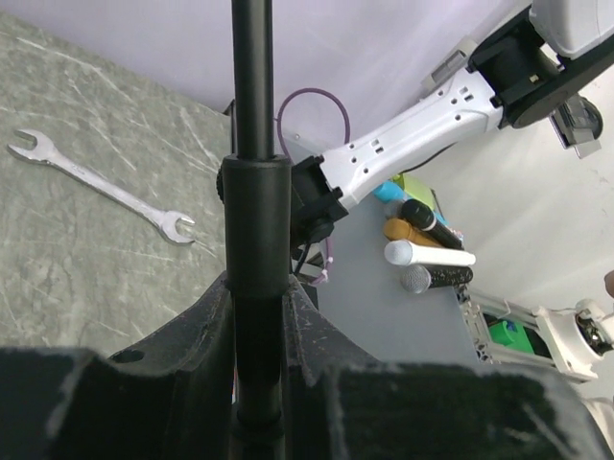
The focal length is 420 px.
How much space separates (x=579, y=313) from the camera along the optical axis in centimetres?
92.9

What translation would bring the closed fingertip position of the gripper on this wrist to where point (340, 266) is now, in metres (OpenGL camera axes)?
(0.067, -0.040, -0.513)

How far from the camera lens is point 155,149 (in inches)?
21.75

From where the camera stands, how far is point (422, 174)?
1.14m

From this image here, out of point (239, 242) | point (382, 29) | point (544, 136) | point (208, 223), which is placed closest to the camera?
point (239, 242)

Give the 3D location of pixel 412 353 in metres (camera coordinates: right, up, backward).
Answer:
(0.164, -0.193, -0.659)

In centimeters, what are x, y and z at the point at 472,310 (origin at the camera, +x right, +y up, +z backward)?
(32.8, -16.2, -84.6)

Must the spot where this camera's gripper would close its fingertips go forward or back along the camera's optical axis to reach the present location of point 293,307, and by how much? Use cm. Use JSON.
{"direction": "back", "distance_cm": 4.2}

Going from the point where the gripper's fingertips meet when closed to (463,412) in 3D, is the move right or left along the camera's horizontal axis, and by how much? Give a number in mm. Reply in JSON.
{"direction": "right", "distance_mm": 28}

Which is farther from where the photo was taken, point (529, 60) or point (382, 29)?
point (382, 29)

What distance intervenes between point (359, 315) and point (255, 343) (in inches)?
20.63

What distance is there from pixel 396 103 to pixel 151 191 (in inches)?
19.12

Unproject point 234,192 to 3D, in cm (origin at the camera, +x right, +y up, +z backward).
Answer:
(-2.0, 1.0, -11.3)

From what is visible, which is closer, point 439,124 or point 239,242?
point 239,242

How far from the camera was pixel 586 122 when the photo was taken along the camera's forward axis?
634mm

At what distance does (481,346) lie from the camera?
794 millimetres

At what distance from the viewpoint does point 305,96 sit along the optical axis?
741mm

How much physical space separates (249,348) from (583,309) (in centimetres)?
102.4

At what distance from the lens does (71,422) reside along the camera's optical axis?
0.03 meters

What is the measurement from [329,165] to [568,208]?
4.238 ft

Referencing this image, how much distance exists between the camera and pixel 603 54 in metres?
0.39

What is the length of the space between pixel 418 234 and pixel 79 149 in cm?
58.1

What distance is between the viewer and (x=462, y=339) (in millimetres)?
775

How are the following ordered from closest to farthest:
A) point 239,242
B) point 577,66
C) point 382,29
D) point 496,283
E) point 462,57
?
point 239,242 < point 577,66 < point 382,29 < point 462,57 < point 496,283

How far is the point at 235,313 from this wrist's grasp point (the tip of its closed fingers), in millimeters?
35

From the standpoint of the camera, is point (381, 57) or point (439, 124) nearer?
point (439, 124)

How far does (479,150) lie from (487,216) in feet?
1.14
